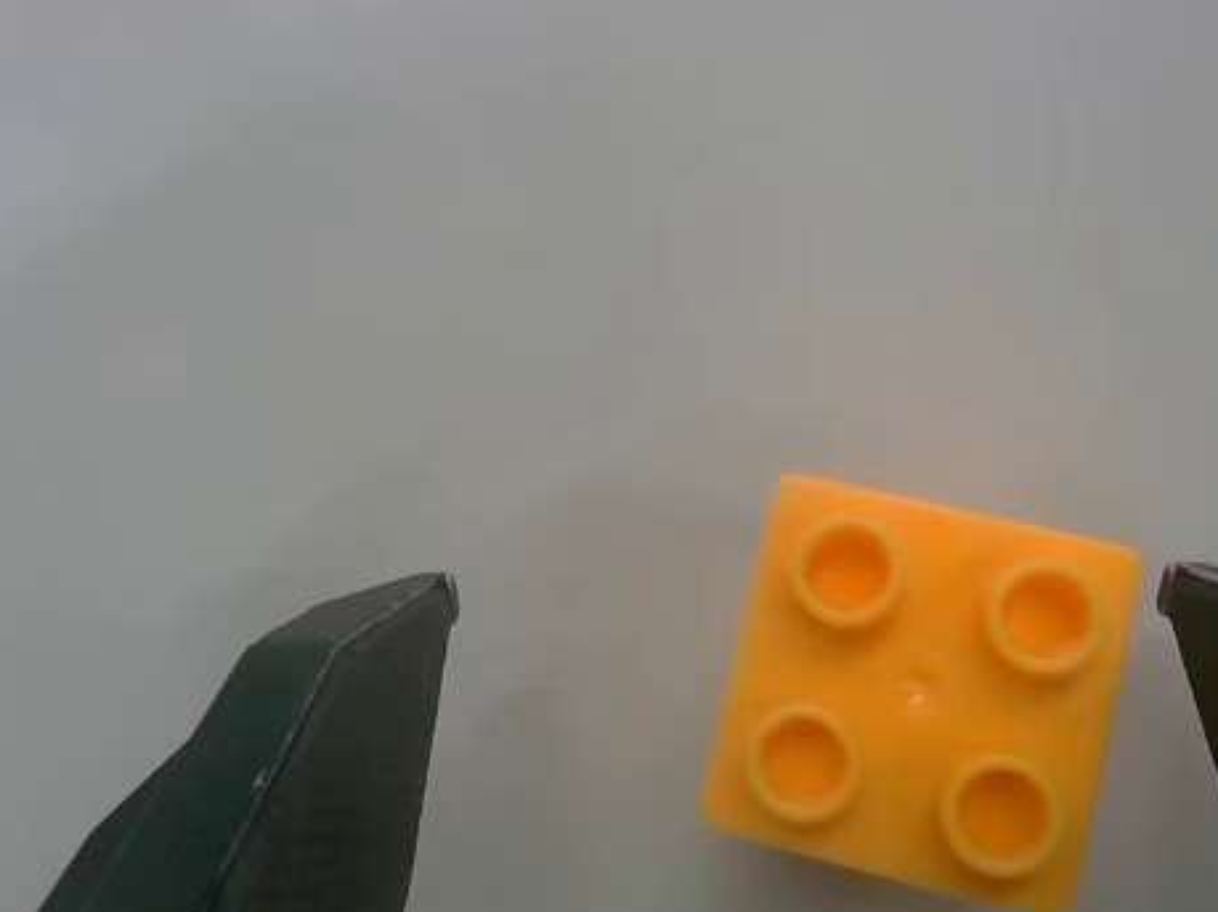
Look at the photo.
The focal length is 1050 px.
What's the grasp width for the orange-yellow cube at 935,650 in centimetres? Answer in JSON.
=> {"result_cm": 3.4}
